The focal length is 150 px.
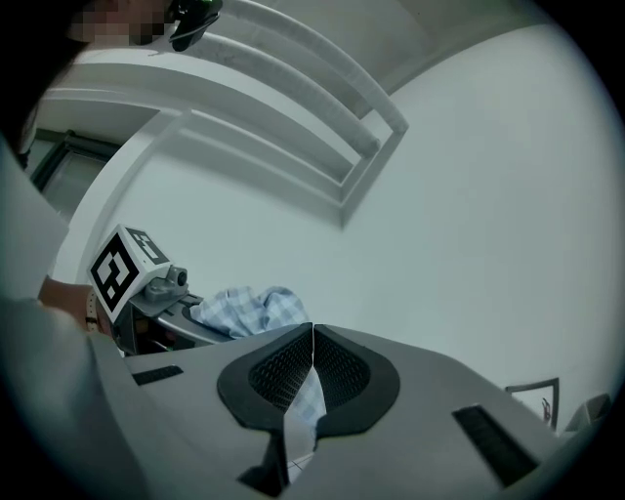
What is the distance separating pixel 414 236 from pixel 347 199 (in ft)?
1.56

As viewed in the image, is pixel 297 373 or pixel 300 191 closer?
pixel 297 373

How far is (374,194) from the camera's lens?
26.35 inches

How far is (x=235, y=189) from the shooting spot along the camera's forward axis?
1.612ft

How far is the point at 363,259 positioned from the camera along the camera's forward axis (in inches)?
24.64

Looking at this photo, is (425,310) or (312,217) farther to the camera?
(312,217)

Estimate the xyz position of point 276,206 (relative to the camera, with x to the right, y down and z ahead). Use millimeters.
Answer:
(-155, -180, 586)

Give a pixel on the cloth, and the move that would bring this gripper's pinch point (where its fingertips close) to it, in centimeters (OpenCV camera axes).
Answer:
(244, 305), offset (-5.9, -0.1, 2.0)

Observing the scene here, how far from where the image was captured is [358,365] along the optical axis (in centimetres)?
5.8

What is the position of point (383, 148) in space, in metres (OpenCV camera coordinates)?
(0.381, -0.560, 0.678)

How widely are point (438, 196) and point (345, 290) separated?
53.2 cm

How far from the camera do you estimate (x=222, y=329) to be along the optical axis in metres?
0.11

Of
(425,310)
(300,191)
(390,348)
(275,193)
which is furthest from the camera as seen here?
(300,191)

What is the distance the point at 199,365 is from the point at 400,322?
53.8 centimetres

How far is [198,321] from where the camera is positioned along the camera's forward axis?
111mm

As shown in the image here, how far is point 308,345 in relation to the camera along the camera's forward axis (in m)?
0.09

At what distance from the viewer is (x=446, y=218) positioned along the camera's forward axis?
37.8 cm

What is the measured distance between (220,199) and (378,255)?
631 millimetres
